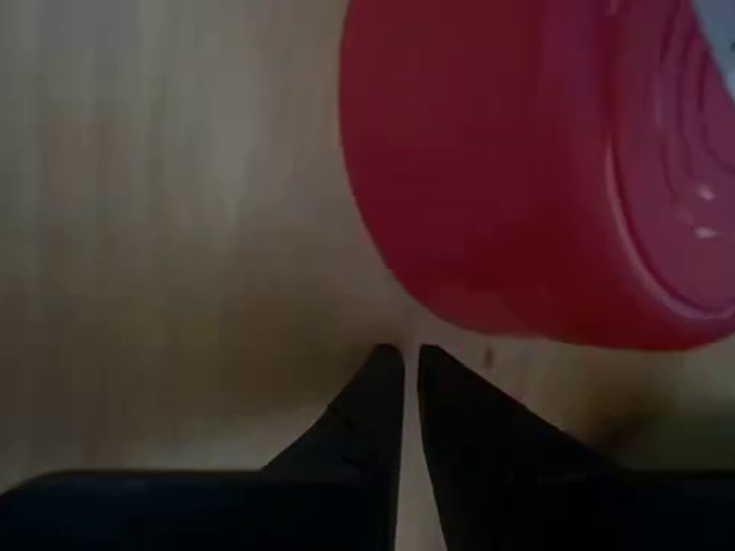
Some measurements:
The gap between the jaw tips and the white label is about 3.3 inches.
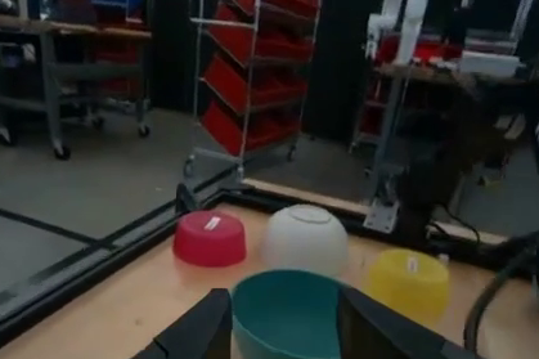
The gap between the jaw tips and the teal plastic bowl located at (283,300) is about 14.9 inches.
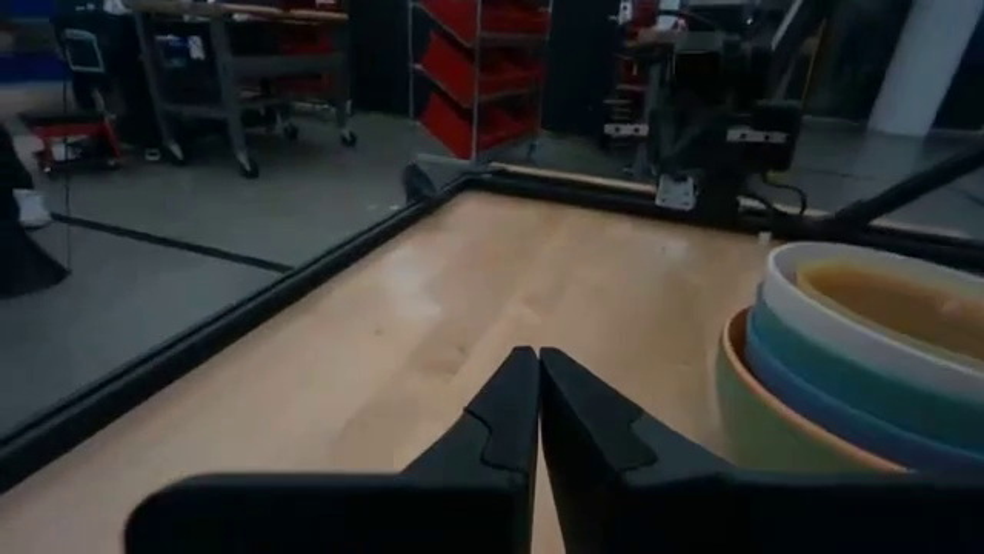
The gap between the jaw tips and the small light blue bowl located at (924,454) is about 7.8 inches.
